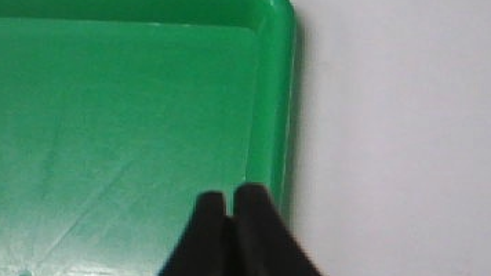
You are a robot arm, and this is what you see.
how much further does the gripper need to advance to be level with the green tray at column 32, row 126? About 24.1 cm.
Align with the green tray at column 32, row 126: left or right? Left.
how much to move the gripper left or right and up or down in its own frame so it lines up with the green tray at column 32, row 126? Left by 11.2 cm; down by 9.8 cm.
